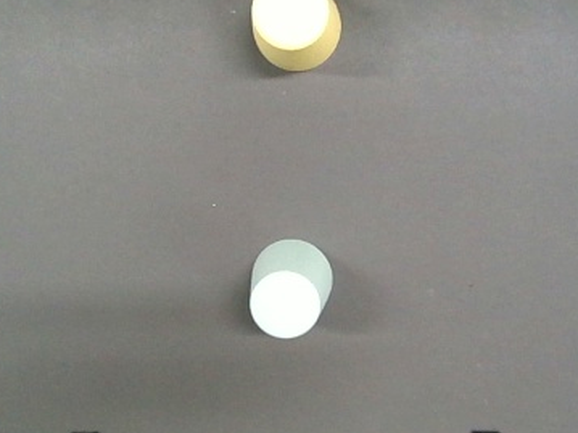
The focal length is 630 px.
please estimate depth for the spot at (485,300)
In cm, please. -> 56.8 cm.
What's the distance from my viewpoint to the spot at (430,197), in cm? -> 55.8 cm.
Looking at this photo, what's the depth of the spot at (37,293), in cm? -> 60.0 cm.
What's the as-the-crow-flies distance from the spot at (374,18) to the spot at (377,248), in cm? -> 20.3 cm.
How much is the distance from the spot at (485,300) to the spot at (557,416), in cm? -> 13.7 cm.
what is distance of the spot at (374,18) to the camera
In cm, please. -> 53.9 cm.
